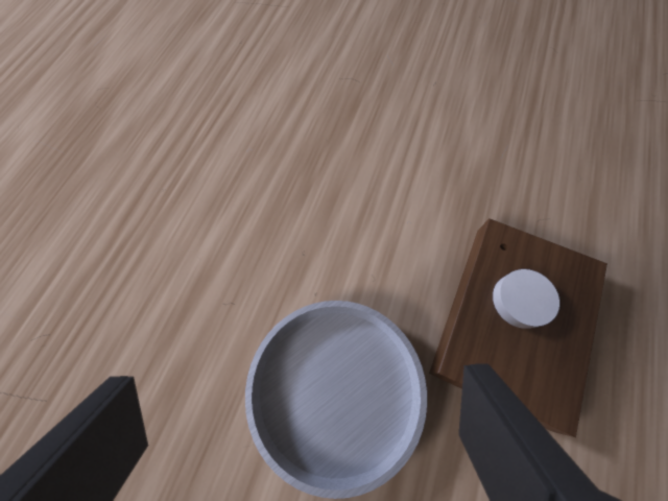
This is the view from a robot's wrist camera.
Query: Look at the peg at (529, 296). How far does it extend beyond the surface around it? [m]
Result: 0.01
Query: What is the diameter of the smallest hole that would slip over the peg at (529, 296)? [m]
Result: 0.03
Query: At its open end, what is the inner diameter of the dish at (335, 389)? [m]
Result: 0.09
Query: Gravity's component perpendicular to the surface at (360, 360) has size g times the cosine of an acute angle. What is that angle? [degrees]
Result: 0
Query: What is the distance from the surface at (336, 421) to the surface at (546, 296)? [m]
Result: 0.13
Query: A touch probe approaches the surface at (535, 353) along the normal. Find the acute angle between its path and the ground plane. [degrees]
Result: 90
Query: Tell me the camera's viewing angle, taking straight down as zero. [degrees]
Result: 21
